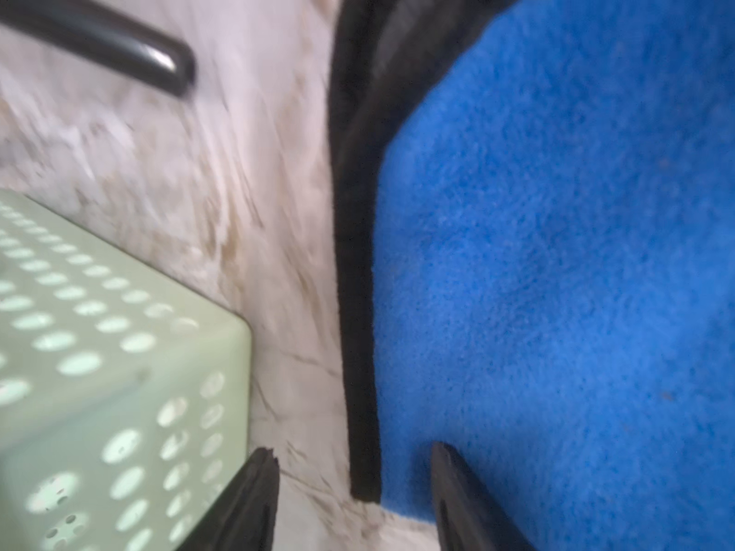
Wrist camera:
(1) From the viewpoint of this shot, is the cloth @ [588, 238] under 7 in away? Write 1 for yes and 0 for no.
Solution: 1
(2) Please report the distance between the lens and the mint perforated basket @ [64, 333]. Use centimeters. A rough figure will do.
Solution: Approx. 9 cm.
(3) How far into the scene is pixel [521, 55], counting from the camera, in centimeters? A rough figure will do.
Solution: Approx. 6 cm.
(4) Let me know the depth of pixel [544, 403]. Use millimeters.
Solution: Approx. 78 mm.
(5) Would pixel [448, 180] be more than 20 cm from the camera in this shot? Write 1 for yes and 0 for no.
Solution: 0
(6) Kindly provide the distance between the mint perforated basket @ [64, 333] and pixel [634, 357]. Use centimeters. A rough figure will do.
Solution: Approx. 15 cm.
